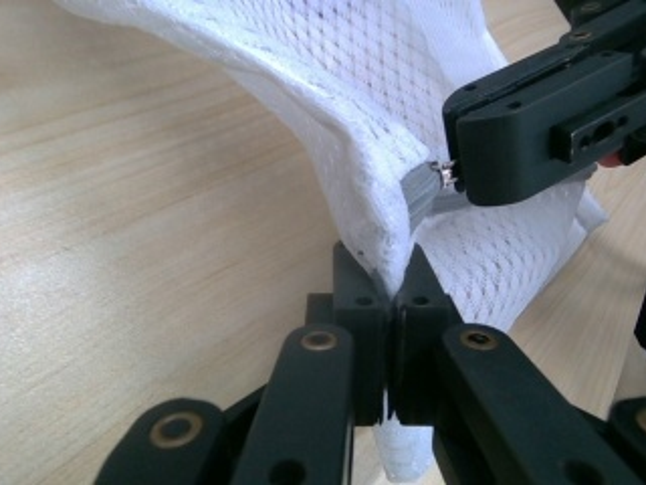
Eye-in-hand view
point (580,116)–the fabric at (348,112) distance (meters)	0.056
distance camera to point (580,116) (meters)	0.101
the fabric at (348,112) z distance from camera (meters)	0.091
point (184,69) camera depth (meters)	0.151
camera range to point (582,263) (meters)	0.283
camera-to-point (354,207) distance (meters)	0.094
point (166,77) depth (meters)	0.146
